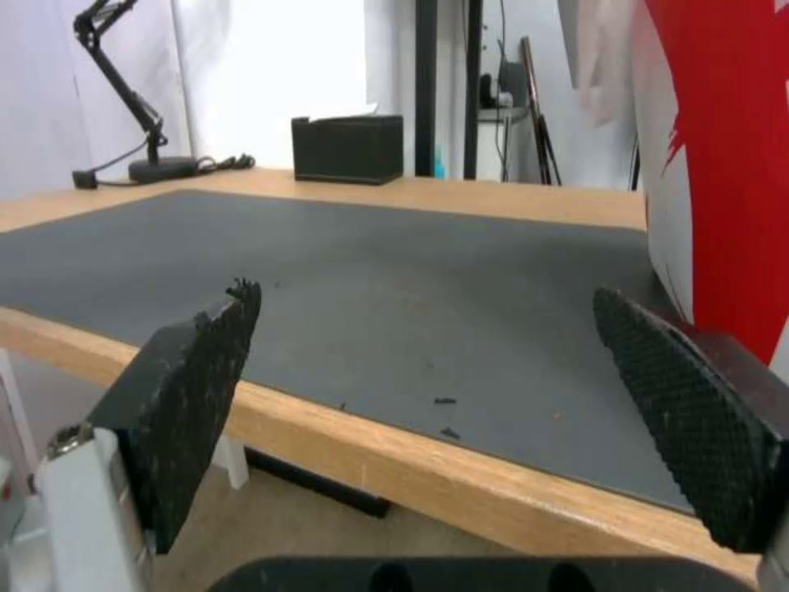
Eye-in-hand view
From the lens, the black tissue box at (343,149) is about 0.782 m away.
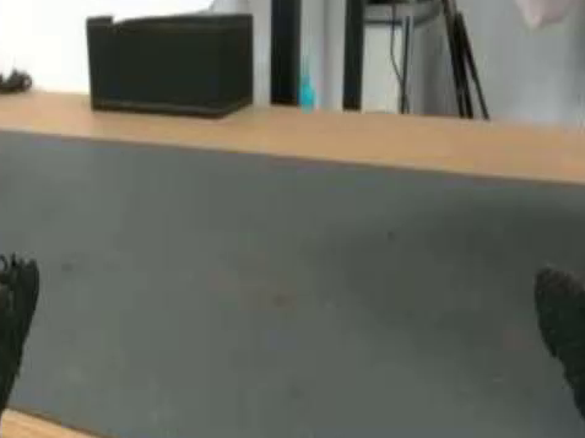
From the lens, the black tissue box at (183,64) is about 0.773 m away.
